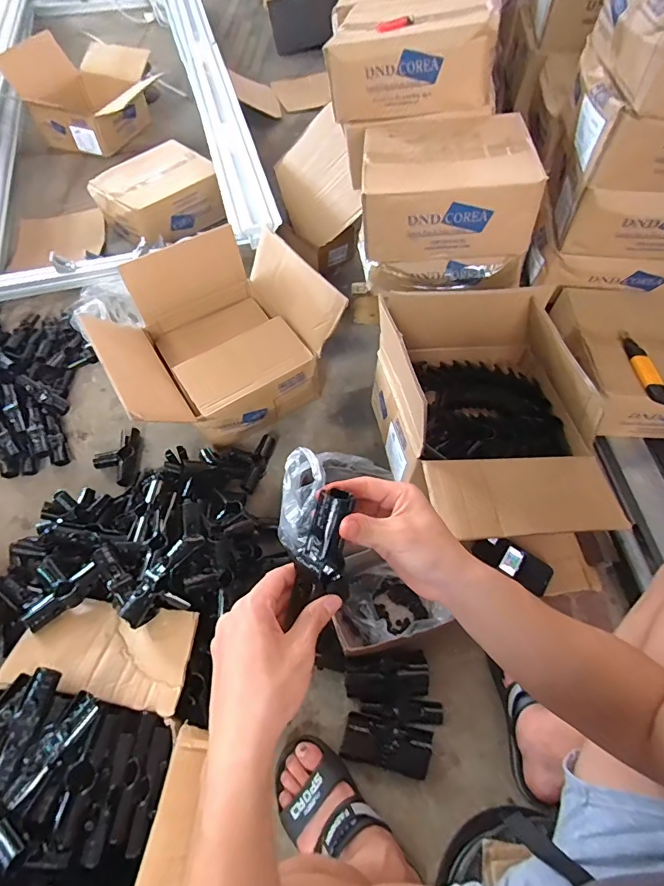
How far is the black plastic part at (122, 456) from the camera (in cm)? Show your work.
Opposite edges: (94, 467), (139, 430)
Real span ≈ 12.6 cm
Span in pixels = √((139 - 94)² + (467 - 430)²) = 58 px
Focal length ≈ 450 px
Distance = focal length · real span / span in pixels = 450 · 12.6 / 58 = 97.8 cm
